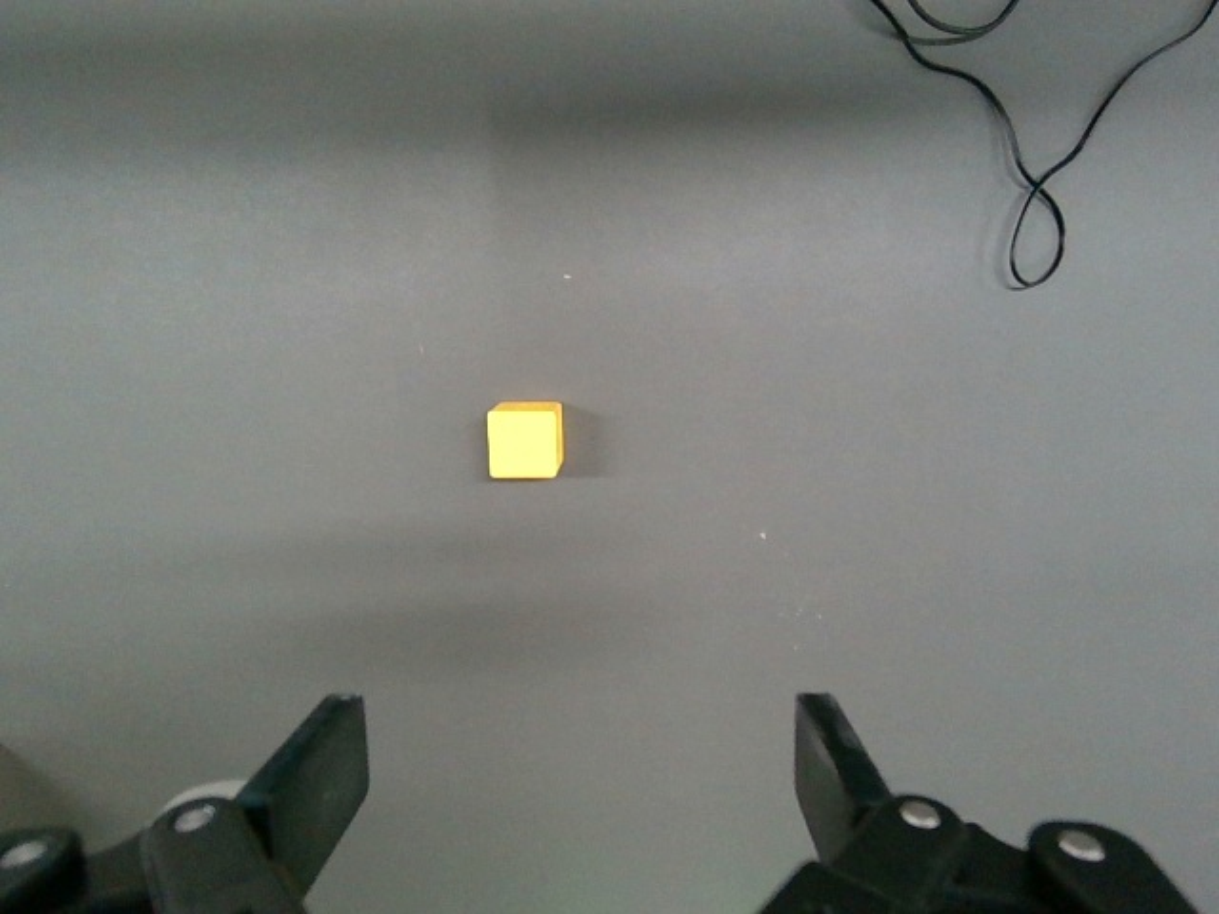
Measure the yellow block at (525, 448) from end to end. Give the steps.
True size ≈ 5.6 cm
Opposite edges: (525, 402), (525, 478)
Size in the image = 478 − 402 = 76 px
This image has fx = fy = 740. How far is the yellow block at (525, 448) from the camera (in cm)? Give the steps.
Depth = focal length × true size / size in the image = 740 × 5.6 / 76 = 54.5 cm
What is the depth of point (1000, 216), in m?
0.552
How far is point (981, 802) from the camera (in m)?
0.641
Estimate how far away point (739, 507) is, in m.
0.598
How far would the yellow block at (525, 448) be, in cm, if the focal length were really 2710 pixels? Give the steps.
Depth = focal length × true size / size in the image = 2710 × 5.6 / 76 = 199.7 cm
